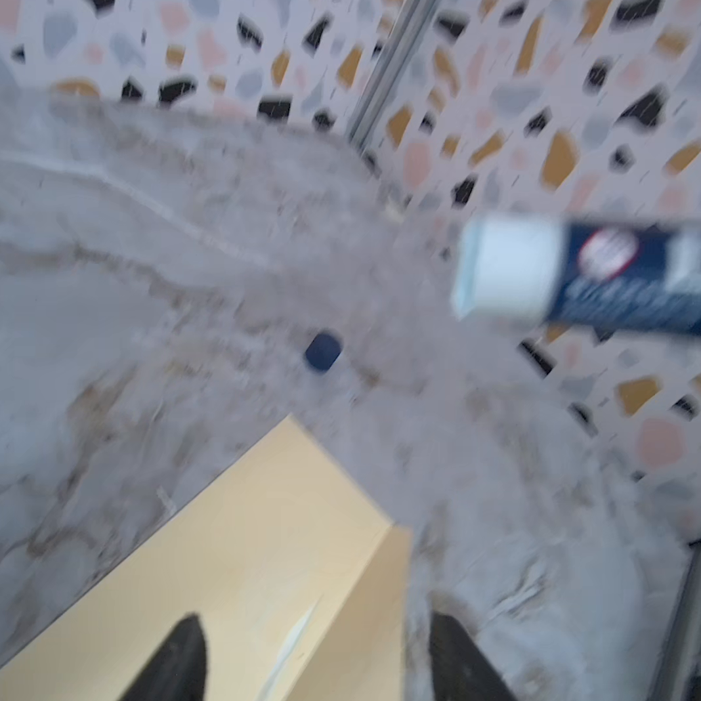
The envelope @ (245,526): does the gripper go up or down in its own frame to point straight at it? down
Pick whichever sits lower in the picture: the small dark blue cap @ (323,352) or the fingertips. the fingertips
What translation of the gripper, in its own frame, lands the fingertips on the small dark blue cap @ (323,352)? right: 0.3 inches, down: 1.8 inches and forward: 11.1 inches
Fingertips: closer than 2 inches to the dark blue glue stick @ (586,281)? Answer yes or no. no
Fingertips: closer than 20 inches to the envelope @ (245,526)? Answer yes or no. yes
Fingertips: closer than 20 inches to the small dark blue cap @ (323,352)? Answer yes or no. yes
